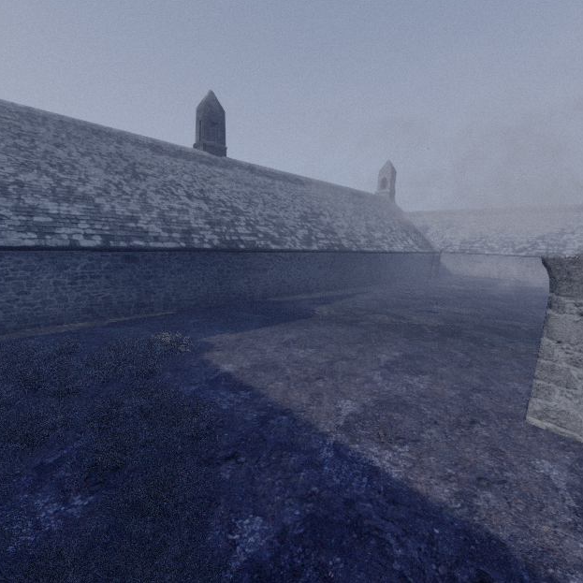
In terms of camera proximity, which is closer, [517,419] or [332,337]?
[517,419]

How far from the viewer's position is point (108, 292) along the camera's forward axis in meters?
11.8

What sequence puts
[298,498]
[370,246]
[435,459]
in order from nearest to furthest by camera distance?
[298,498], [435,459], [370,246]

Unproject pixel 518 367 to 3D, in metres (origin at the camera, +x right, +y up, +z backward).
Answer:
(6.69, -2.23, -8.85)

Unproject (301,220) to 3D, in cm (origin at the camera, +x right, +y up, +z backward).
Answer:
(73, 505, -2126)

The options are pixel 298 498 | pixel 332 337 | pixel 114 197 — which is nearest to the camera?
pixel 298 498

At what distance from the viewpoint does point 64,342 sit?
813cm

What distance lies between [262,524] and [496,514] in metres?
3.02

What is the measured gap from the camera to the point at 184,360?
826 cm

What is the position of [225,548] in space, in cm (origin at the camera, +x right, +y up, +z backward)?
(-73, -284, -329)

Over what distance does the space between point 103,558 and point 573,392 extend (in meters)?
7.43

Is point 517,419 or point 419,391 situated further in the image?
point 419,391

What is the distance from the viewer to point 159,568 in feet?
8.71

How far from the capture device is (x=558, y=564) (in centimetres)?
329

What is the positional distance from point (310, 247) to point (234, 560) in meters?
17.2

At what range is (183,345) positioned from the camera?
851 centimetres

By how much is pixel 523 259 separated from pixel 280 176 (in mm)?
30083

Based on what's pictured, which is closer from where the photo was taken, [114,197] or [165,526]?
[165,526]

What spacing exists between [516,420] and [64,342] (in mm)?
11331

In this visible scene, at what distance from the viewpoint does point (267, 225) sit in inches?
723

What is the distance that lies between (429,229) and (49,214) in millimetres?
45640

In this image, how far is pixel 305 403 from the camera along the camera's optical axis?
20.8 feet

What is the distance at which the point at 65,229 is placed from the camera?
10970 millimetres
